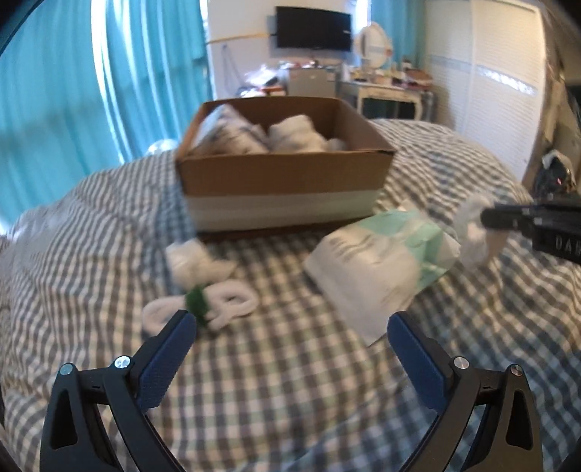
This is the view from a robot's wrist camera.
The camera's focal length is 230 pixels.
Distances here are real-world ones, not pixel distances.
how far is it the point at (313, 51) to the point at (201, 383)
=> 2251mm
I want to know how far the point at (431, 84) is from the camera.
=> 1600mm
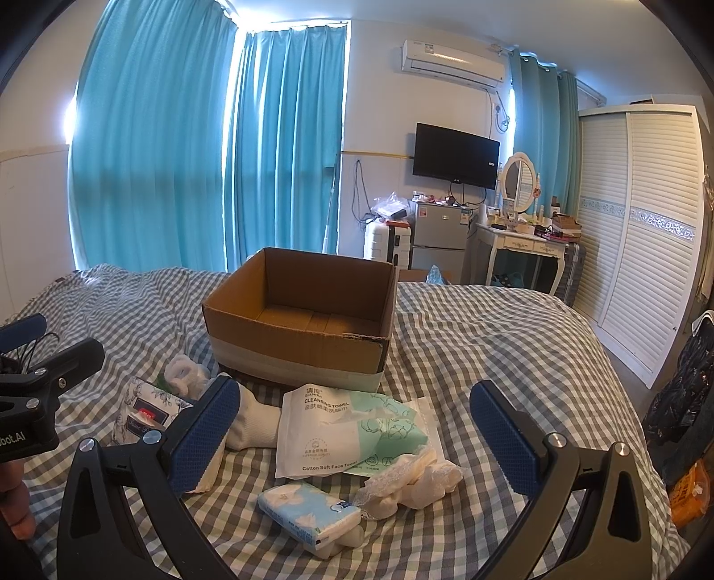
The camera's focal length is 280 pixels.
how far is it the point at (382, 153) to the point at (294, 477)
=> 2116mm
I want to know how far the point at (211, 110) is from the camera.
=> 1365mm
